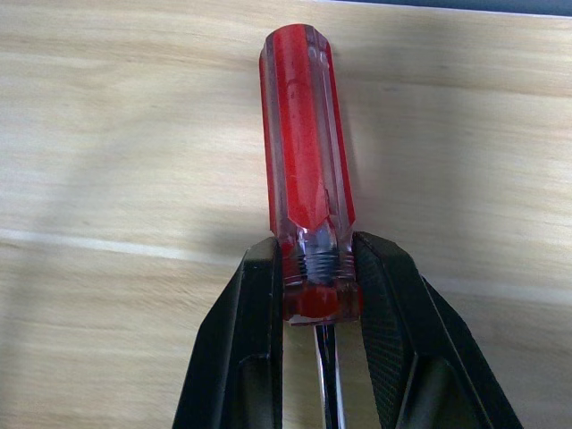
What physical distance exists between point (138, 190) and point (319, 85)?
2.68 inches

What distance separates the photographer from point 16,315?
0.356 feet

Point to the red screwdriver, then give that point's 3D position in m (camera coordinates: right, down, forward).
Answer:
(306, 142), at (0.006, -0.021, 0.099)

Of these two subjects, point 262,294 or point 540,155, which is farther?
point 540,155

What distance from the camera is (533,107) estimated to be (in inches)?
4.80

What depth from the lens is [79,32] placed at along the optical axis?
0.140 metres

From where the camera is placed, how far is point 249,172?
118 millimetres

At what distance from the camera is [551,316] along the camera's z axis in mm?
102

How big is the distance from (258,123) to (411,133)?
0.053 metres

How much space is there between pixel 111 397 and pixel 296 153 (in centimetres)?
8.8

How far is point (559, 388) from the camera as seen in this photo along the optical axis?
0.317 ft

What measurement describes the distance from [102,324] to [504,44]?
0.171 metres

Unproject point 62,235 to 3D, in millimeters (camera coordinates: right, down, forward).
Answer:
(-74, 7, 115)

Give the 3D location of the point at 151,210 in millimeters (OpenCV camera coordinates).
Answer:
(-44, -2, 115)

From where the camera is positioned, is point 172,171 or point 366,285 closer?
point 366,285

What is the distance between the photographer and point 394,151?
0.391ft

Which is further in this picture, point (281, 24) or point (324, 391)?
point (281, 24)

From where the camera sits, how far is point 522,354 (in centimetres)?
10.0
